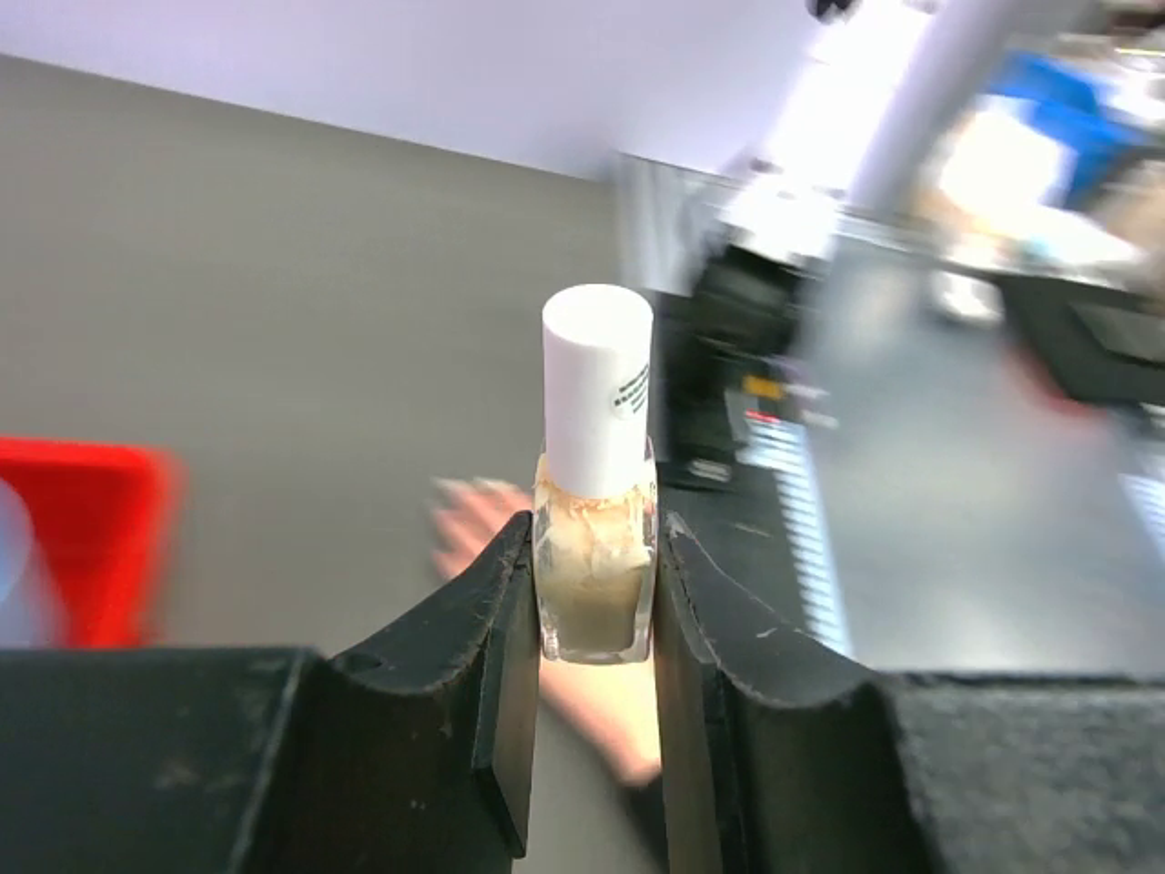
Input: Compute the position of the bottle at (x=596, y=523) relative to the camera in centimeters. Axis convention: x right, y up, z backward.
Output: [0.1, -1.3, -11.2]
